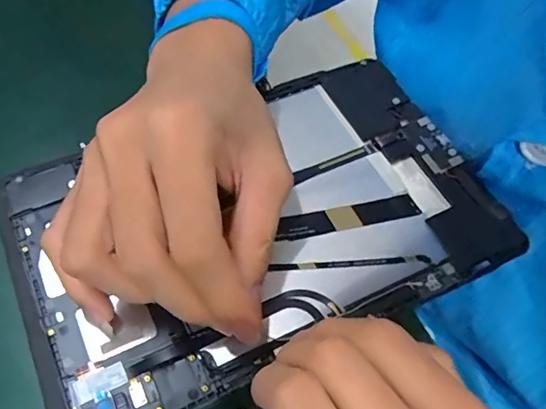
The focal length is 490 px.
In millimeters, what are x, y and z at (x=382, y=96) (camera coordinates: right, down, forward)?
(68, -68, 318)

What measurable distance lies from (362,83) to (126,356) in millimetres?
217

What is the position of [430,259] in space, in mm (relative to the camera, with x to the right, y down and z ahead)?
(79, 28, 257)

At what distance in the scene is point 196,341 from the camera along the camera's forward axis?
22.2 cm

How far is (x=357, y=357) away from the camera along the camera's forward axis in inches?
6.81

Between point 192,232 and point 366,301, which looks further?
point 366,301

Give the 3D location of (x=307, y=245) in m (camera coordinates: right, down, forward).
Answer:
(0.017, 0.021, 0.257)

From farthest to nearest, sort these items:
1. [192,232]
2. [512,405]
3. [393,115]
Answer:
[512,405], [393,115], [192,232]

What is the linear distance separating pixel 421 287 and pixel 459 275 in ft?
0.069

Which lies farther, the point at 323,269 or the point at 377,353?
the point at 323,269

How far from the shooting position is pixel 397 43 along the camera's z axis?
33.8cm

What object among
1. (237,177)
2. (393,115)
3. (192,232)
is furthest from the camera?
(393,115)

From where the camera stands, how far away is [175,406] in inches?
8.20

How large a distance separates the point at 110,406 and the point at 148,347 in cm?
2.9

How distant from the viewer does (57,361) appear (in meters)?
0.211

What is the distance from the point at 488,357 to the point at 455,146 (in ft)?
0.534

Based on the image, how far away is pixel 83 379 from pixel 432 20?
28.6 centimetres

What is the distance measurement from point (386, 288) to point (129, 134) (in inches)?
5.71

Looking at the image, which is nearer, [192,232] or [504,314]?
[192,232]

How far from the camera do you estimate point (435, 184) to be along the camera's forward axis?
282 millimetres

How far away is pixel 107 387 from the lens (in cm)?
20.7

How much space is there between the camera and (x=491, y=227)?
0.268 metres

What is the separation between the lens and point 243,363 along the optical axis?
0.221 metres
